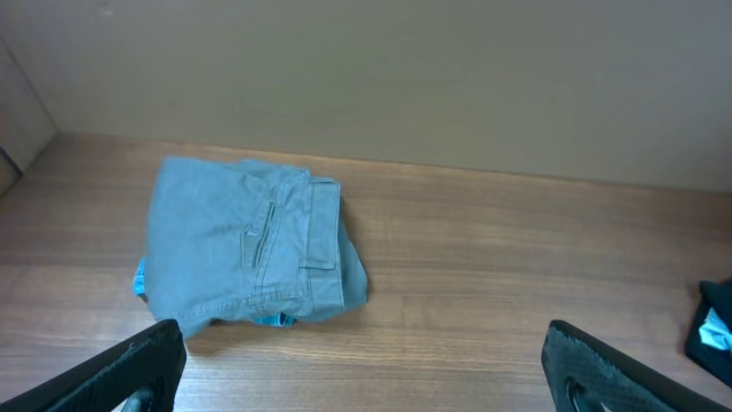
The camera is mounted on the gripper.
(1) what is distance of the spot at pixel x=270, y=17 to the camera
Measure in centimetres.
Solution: Around 51.4 centimetres
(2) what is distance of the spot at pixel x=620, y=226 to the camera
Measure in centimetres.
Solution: Around 68.2 centimetres
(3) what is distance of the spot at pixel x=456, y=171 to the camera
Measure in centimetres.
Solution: Around 72.7 centimetres
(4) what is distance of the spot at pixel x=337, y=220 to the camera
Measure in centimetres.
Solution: Around 52.3 centimetres
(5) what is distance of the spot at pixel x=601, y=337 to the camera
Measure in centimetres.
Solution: Around 53.5 centimetres
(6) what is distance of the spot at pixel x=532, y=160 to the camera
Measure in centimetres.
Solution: Around 71.7 centimetres
